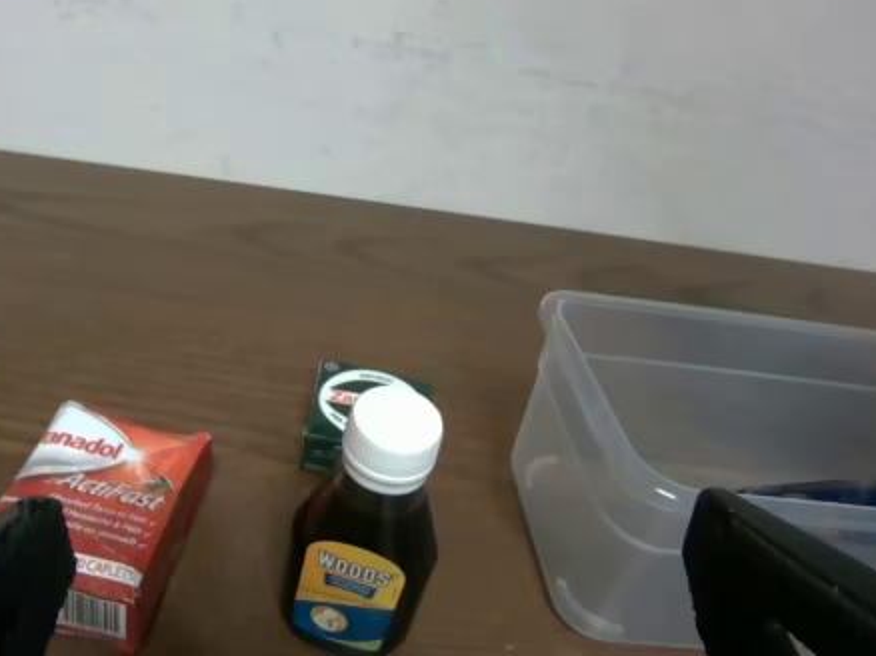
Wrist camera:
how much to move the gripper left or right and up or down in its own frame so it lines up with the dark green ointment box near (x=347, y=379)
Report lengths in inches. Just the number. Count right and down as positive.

(-0.3, 4.6)

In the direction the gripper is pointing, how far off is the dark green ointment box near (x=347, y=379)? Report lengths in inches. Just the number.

8.6

